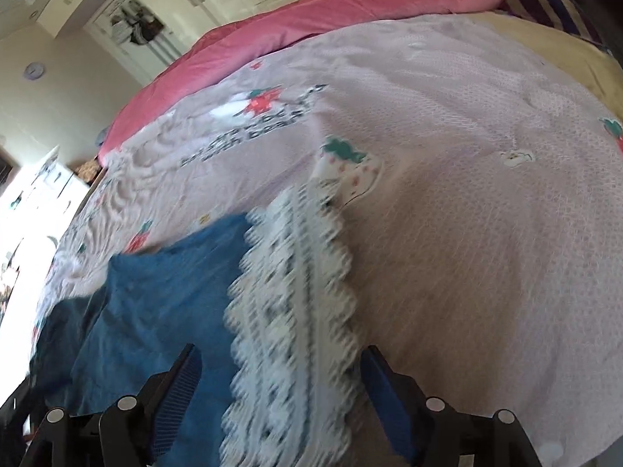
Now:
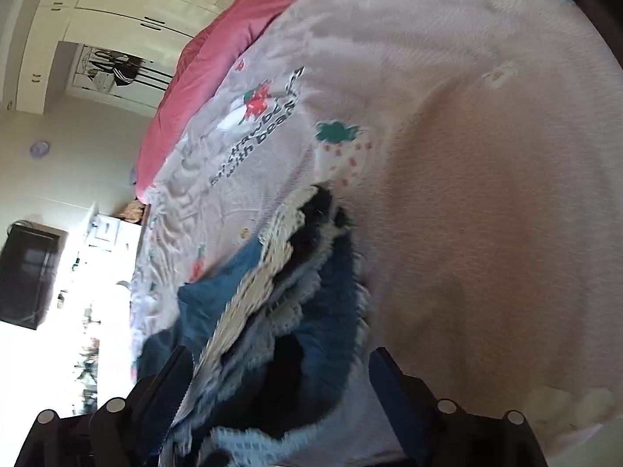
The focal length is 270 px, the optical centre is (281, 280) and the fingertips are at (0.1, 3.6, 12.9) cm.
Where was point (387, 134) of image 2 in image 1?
[396, 168]
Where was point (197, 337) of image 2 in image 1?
[119, 312]
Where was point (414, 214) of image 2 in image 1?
[411, 247]
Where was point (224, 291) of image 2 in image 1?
[163, 271]
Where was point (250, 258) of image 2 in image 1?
[209, 245]
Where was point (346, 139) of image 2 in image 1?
[352, 160]
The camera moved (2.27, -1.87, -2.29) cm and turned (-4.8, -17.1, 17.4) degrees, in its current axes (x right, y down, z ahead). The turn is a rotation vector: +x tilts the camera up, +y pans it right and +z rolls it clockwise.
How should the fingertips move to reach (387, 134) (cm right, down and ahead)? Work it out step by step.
In image 1: (396, 168)
Lens distortion: large, but it mostly cancels out here
With the camera's turn undone = (396, 168) rotated by (4.8, 17.1, -17.4) degrees = (460, 66)
Disparity in x = 460 - 387 = 73 px
Pixels from centre = 460 - 281 = 179 px
Depth = (focal length * move right - pixels from centre * move ahead) / disparity = (270 * 2.27 - 179 * (-2.29)) / 73 = (612.9 - (-409.91)) / 73 = 1022.81 / 73 = 14.0 cm
Right of the camera ≈ 6.6 cm
Down from the camera ≈ -9.0 cm
Offset = (right, down, depth) - fingertips = (6.6, -9.0, 14.0) - (0.1, 3.6, 12.9) = (6.5, -12.6, 1.1) cm
Between the fingers? no
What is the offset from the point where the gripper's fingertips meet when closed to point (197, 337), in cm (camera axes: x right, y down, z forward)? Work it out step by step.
In image 1: (119, 312)
Lens distortion: too large to triangulate
Depth by eye ≈ 31.8 cm
Right of the camera ≈ -10.4 cm
Down from the camera ≈ 6.9 cm
Offset = (right, down, depth) - fingertips = (-10.4, 6.9, 31.8) - (0.1, 3.6, 12.9) = (-10.5, 3.3, 18.9) cm
Between the fingers? no
